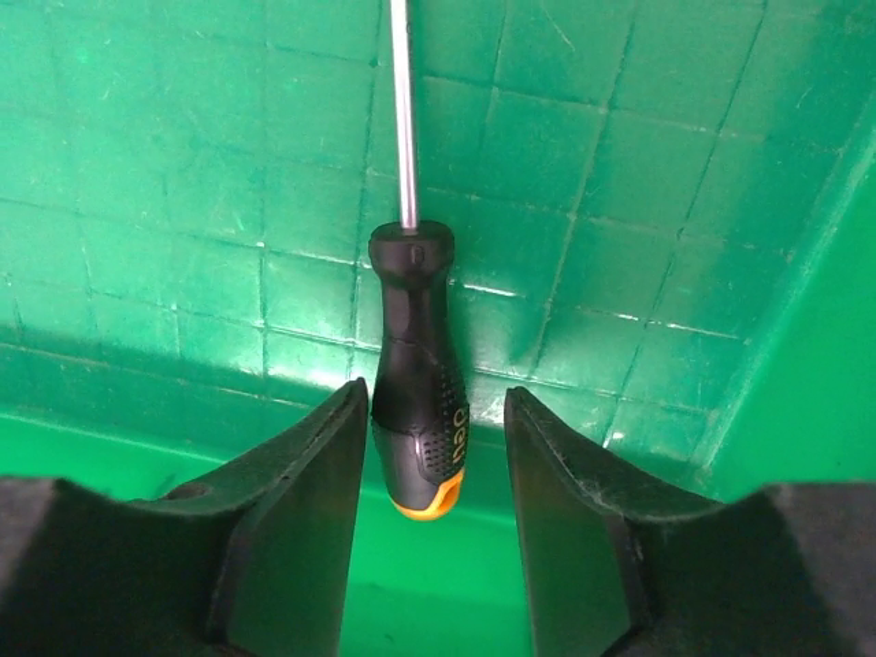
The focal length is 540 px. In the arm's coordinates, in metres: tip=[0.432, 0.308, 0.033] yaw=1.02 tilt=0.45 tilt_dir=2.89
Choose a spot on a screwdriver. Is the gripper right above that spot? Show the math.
Screwdriver: at (418, 371)
Going straight down, the gripper lands at: (434, 395)
Error right in the image ≈ -0.003 m
Error up in the image ≈ 0.012 m
Image right, in the arm's axes = (cos(yaw), sin(yaw)) = (cos(1.02), sin(1.02)) = (0.523, 0.852)
Image up, in the arm's axes = (-sin(yaw), cos(yaw)) = (-0.852, 0.523)
Move = error right * image right + error up * image up = -0.003 * (0.523, 0.852) + 0.012 * (-0.852, 0.523) = (-0.012, 0.004) m
Goal = tip + move = (0.432, 0.308) + (-0.012, 0.004) = (0.420, 0.312) m
Length of the move = sqrt((-0.012)^2 + 0.004^2) = 0.013 m
Lined up (within 0.02 m)? 0.013 < 0.02, so yes
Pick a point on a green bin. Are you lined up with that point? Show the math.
Green bin: at (166, 164)
Going straight down, the gripper lands at: (434, 395)
Error right in the image ≈ -0.075 m
Error up in the image ≈ 0.059 m
Image right, in the arm's axes = (cos(yaw), sin(yaw)) = (cos(1.02), sin(1.02)) = (0.523, 0.852)
Image up, in the arm's axes = (-sin(yaw), cos(yaw)) = (-0.852, 0.523)
Move = error right * image right + error up * image up = -0.075 * (0.523, 0.852) + 0.059 * (-0.852, 0.523) = (-0.089, -0.033) m
Goal = tip + move = (0.432, 0.308) + (-0.089, -0.033) = (0.343, 0.275) m
Length of the move = sqrt((-0.089)^2 + (-0.033)^2) = 0.095 m
Lined up (within 0.02 m)? 0.095 >= 0.02, so no
